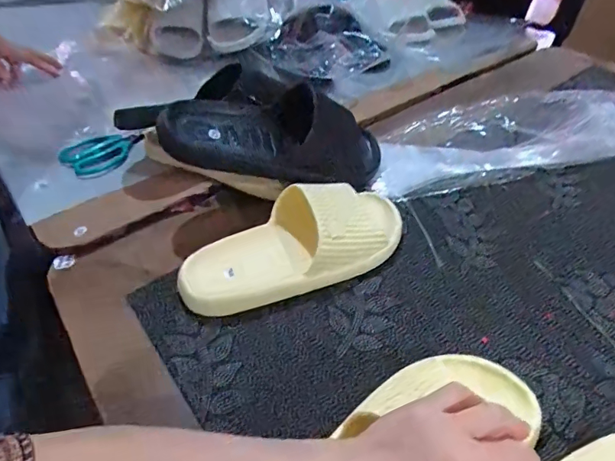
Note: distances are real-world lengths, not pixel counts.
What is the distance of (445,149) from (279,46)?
33.4 centimetres

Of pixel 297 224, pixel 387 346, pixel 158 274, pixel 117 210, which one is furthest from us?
pixel 297 224

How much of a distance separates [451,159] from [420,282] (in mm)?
218

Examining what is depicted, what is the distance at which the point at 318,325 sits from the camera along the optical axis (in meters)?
0.428

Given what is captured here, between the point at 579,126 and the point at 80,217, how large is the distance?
2.173 feet

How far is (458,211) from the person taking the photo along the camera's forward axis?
548 millimetres

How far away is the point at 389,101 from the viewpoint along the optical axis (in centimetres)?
75.3

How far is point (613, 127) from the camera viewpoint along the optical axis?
2.049 feet

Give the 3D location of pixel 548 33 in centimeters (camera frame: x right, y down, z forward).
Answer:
(69.5, -57.1, 132.5)

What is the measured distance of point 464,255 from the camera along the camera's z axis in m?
0.497

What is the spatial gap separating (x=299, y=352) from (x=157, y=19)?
69.5 cm

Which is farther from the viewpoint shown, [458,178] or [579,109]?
[579,109]

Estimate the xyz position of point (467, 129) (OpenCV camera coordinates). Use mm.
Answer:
(220, -140, 632)

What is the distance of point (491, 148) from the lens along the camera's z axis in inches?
24.25

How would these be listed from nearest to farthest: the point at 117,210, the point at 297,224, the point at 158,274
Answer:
the point at 158,274
the point at 117,210
the point at 297,224

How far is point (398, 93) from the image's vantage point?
2.490 ft

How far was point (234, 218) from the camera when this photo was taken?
0.518 metres

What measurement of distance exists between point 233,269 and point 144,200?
173 mm

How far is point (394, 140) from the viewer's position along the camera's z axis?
625 mm

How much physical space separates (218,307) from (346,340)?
0.406ft

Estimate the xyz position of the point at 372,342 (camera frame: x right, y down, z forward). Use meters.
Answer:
(0.060, 0.103, 0.421)

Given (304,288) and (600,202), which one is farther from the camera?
(600,202)

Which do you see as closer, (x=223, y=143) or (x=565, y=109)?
(x=223, y=143)
